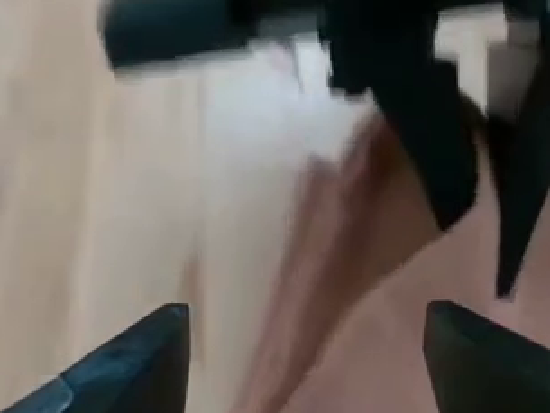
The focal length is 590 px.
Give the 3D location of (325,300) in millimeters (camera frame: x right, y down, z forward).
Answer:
(18, 33, 205)

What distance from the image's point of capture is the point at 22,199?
21.2cm

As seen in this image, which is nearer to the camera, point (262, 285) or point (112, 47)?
point (112, 47)

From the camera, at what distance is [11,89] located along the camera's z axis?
0.240 meters

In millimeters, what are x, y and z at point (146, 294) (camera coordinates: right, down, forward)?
(-44, 30, 198)

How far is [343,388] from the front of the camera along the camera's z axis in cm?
18.4

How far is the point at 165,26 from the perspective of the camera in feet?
0.417

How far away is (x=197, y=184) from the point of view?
226 millimetres

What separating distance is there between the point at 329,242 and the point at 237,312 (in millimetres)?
44

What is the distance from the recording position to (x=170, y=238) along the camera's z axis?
0.211 meters

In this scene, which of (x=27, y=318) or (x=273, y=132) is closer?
(x=27, y=318)

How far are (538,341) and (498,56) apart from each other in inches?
4.08

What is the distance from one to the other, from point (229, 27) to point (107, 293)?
108mm

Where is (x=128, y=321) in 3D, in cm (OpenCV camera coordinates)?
(-4.9, 3.8, 19.2)

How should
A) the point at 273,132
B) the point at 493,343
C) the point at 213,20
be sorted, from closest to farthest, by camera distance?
1. the point at 493,343
2. the point at 213,20
3. the point at 273,132

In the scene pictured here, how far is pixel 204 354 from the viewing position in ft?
0.620

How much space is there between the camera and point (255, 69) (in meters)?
0.263

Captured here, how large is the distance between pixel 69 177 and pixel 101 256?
37 millimetres

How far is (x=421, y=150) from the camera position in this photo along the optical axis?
0.144 m

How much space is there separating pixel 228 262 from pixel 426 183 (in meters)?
0.085

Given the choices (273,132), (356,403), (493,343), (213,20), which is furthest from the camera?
(273,132)

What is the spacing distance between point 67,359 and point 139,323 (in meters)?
0.105

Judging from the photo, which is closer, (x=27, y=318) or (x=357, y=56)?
(x=357, y=56)
